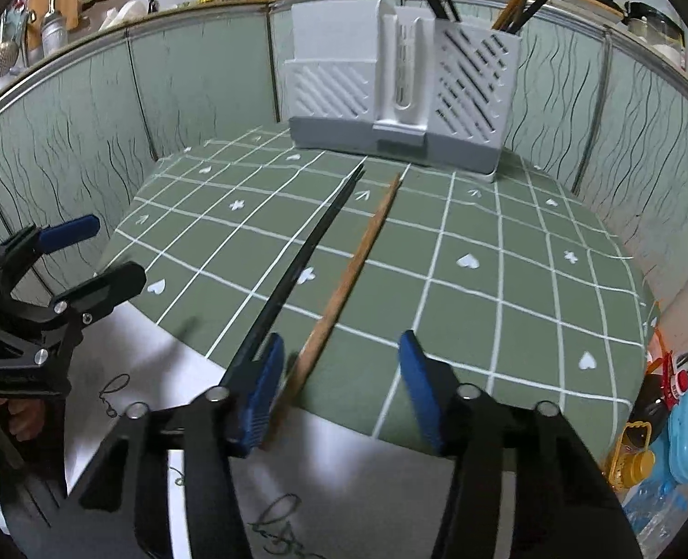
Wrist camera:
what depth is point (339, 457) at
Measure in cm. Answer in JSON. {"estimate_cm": 10.5}
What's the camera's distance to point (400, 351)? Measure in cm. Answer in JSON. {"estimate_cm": 12.0}
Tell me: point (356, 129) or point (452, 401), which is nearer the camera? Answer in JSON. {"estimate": "point (452, 401)"}
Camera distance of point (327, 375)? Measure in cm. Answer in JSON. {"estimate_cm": 13.2}
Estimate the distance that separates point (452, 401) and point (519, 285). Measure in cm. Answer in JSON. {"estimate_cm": 12.7}
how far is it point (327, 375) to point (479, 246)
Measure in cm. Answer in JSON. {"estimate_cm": 14.0}
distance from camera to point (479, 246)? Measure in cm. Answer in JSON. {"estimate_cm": 18.9}
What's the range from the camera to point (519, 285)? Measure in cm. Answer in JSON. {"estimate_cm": 16.5}
